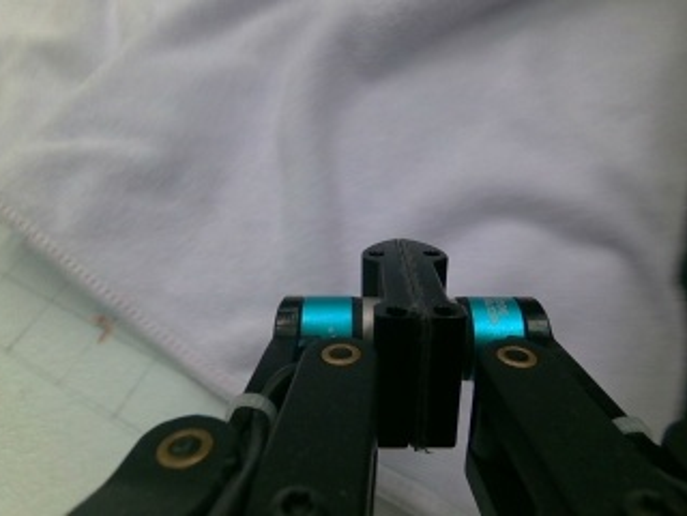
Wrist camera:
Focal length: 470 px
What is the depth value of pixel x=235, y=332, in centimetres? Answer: ~15.3 cm
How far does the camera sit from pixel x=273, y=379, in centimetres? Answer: ~7.4 cm
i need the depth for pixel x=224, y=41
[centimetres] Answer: ~22.0 cm
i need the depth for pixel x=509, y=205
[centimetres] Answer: ~17.0 cm
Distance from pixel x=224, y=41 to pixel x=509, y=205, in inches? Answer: ~6.0 in
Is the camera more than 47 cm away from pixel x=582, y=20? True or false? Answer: false
